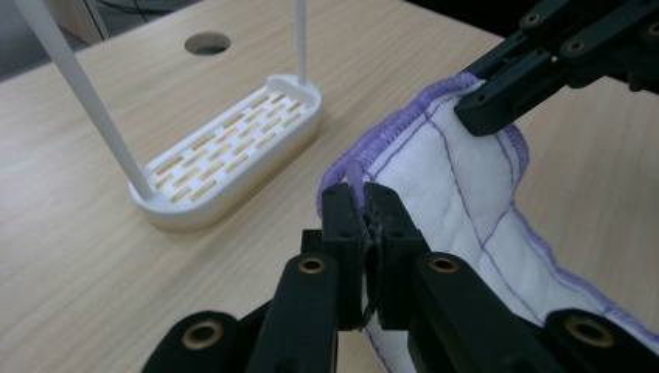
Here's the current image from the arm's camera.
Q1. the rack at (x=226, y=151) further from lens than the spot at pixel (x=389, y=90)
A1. No

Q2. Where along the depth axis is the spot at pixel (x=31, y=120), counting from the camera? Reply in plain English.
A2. Somewhere near 281 millimetres.

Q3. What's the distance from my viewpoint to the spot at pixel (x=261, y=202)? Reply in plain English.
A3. Around 244 millimetres.

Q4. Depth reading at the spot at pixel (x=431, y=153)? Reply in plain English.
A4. That's 139 millimetres.

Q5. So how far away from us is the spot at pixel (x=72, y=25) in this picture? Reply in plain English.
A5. 1419 millimetres or so.

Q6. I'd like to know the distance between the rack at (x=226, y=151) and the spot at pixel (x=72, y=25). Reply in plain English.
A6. Roughly 1676 millimetres.

